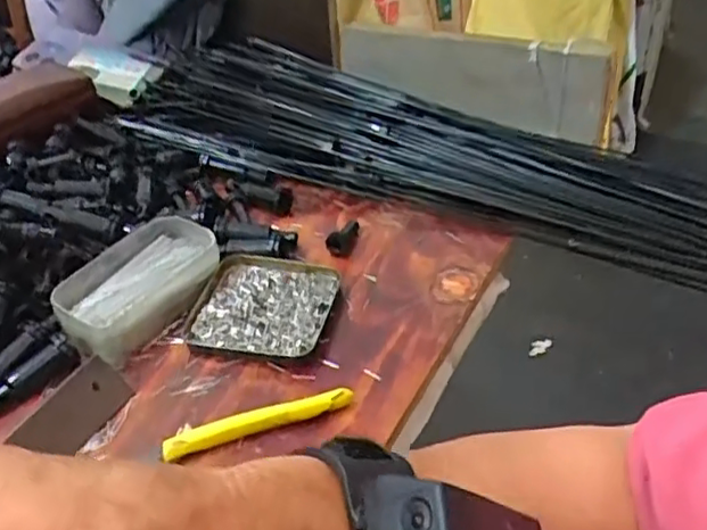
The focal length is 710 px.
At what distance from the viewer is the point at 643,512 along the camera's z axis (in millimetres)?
277

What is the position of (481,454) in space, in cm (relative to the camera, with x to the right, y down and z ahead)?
(5.3, 7.9, 29.7)

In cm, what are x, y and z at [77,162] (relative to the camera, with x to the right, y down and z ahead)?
(-23.0, -8.6, 59.6)

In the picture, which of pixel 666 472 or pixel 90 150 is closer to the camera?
pixel 666 472

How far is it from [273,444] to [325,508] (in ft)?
0.697

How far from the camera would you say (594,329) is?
4.699 feet

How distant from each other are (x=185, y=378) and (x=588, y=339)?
1145mm

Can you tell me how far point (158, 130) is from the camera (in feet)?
2.086

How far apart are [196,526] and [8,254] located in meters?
0.385

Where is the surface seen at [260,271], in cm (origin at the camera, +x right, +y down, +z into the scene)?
(-7.0, 0.5, 53.1)

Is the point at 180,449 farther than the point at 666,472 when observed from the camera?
Yes

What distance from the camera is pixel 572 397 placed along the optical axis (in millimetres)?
1548

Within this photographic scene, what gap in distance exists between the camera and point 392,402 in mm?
456

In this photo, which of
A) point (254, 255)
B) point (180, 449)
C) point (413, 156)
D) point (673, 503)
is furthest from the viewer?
point (413, 156)

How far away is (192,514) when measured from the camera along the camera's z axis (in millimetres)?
193

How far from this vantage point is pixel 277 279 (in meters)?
0.526

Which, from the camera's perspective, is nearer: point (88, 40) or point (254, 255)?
point (254, 255)

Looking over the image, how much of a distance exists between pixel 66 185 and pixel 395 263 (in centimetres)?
26.8

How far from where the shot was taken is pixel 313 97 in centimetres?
63.1

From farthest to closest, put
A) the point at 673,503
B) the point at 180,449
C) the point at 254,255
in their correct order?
the point at 254,255
the point at 180,449
the point at 673,503

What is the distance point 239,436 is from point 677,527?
0.811 ft

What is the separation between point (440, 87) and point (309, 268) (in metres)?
0.206

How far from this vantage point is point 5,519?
0.169 metres
